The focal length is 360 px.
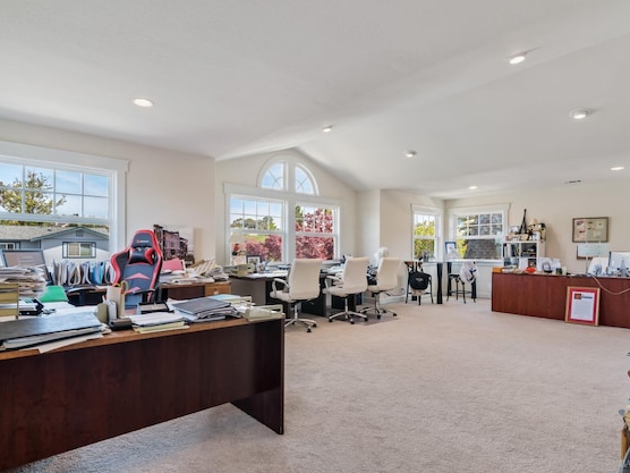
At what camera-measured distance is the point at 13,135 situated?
11.2ft

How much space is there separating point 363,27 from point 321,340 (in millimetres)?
3260

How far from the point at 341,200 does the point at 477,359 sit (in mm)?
4315

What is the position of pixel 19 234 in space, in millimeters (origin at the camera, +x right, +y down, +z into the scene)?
(-2980, -23, 3518)

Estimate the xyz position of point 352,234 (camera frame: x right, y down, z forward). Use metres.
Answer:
(0.78, -0.05, 7.64)

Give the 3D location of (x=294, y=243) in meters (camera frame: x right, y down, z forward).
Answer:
(-0.39, 0.12, 6.51)

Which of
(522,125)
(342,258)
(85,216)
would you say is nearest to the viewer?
(85,216)

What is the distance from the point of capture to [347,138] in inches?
234

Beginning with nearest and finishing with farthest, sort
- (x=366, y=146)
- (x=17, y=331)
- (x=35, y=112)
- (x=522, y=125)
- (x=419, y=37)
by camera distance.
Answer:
1. (x=17, y=331)
2. (x=419, y=37)
3. (x=35, y=112)
4. (x=522, y=125)
5. (x=366, y=146)

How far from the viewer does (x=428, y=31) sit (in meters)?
2.22

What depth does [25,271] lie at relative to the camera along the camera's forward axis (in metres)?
2.00

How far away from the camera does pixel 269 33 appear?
2.13 metres

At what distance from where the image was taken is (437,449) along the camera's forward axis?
2024 millimetres

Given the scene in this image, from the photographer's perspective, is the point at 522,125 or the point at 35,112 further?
the point at 522,125

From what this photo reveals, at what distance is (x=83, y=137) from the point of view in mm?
3801

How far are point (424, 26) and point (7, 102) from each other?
336 cm

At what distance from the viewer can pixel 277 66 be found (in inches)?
99.7

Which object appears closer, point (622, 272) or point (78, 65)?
point (78, 65)

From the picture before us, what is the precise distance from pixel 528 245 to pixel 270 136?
20.3 feet

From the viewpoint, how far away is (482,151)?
5.50m

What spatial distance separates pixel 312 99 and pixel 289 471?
272cm

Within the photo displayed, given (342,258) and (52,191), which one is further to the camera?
(342,258)

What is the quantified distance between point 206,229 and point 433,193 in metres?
5.36
